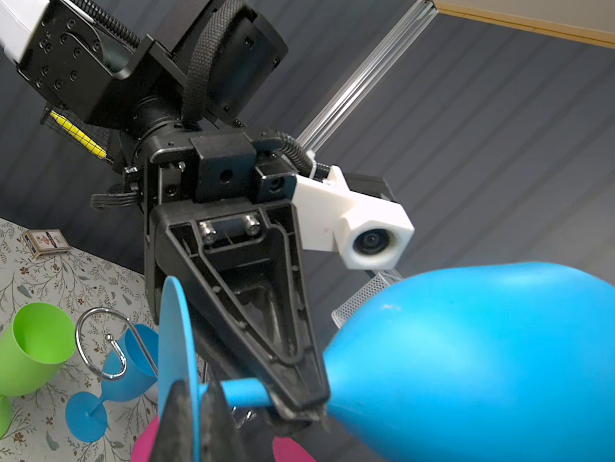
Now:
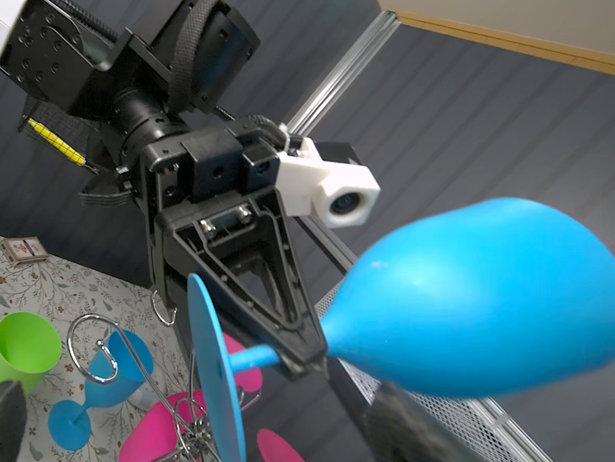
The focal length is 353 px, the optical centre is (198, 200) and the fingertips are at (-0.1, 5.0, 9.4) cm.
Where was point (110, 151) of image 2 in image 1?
[126, 157]
